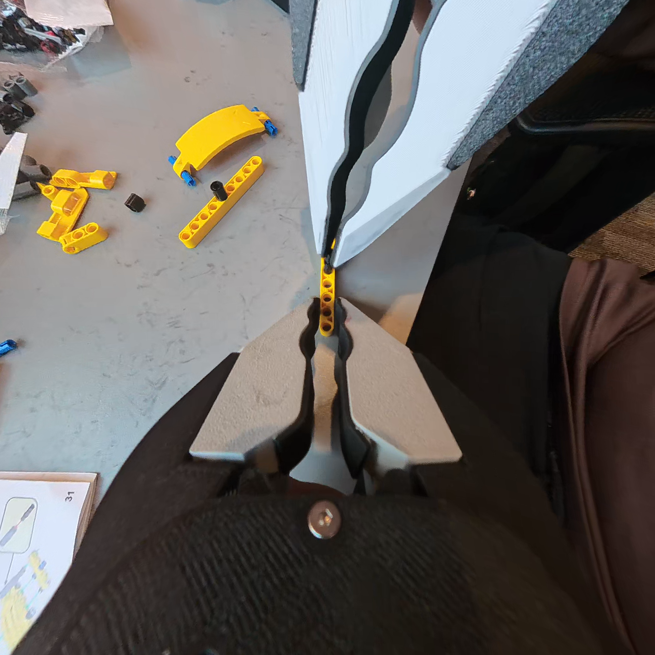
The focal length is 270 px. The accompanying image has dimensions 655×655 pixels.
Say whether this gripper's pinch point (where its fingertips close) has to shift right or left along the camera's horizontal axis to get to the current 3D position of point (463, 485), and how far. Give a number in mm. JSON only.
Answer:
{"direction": "right", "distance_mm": 29}

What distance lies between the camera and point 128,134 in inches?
7.33

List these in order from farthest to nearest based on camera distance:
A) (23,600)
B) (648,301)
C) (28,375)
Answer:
(648,301), (28,375), (23,600)

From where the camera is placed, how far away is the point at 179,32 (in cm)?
21.3

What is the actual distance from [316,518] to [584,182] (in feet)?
2.422

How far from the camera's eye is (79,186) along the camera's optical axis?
6.76 inches

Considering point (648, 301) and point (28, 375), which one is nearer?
point (28, 375)

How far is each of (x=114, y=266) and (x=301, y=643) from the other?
0.623ft

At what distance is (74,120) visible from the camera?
0.189m

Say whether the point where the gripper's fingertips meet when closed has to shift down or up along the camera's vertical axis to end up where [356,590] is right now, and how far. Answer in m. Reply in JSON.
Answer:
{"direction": "down", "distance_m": 0.055}

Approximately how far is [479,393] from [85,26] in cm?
37.5

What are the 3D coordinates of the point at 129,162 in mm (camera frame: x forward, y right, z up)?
(180, -130, 108)

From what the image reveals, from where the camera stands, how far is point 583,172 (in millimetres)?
506

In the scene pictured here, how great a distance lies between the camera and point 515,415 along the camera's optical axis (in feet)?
0.695

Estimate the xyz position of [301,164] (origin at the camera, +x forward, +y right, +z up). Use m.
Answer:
(0.181, -0.017, 0.107)

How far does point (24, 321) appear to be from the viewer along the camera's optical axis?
5.97 inches

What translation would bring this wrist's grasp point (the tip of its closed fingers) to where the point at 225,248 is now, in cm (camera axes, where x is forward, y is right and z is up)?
(1.2, -6.1, 3.2)

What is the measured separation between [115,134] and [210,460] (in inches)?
9.21

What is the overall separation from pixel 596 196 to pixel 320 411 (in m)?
0.654

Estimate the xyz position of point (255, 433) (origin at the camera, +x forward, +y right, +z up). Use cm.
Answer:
(6.9, -1.8, -2.7)

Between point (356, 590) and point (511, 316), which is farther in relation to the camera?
point (511, 316)

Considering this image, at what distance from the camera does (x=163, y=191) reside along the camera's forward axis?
175 mm

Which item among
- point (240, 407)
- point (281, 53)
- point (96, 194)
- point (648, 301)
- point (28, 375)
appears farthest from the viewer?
point (648, 301)

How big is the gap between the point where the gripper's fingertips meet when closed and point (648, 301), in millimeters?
277

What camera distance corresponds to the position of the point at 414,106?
0.086m

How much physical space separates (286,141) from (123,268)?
131 mm

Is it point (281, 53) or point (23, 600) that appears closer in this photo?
point (23, 600)
